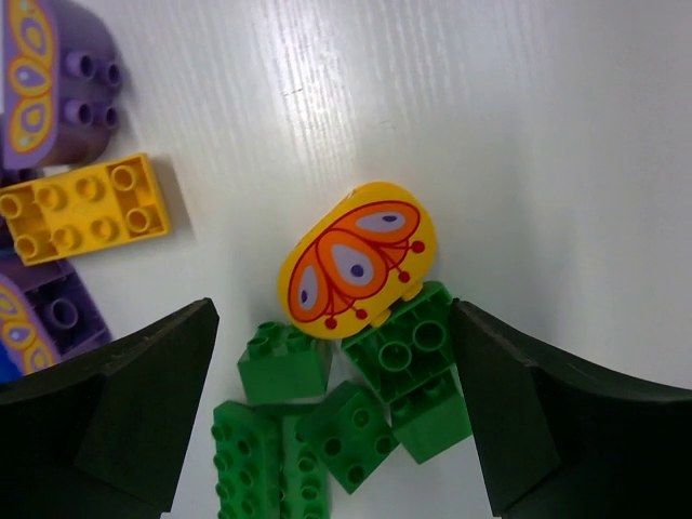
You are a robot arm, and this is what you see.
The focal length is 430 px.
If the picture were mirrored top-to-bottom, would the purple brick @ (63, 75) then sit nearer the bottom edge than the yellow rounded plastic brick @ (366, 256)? yes
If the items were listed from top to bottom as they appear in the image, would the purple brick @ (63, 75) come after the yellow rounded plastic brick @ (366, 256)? no
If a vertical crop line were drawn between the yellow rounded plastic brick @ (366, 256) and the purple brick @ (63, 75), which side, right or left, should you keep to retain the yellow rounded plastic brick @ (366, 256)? right
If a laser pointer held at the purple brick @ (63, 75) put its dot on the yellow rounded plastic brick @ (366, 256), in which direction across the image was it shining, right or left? right
